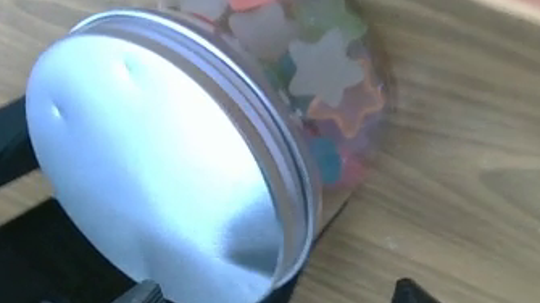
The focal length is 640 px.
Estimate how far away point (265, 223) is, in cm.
14.6
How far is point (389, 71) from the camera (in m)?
0.185
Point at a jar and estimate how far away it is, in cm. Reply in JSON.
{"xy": [205, 124], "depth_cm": 13.8}
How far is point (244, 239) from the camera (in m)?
0.152
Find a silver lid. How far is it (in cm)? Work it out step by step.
Location: (173, 158)
Opposite edges: (75, 29), (276, 287)
Apparent span = √((276 − 75)² + (287 − 29)²) = 327 px
Real span ≈ 7.7 cm
Depth = focal length × real span ÷ apparent span = 640 × 7.7 ÷ 327 = 15.1 cm
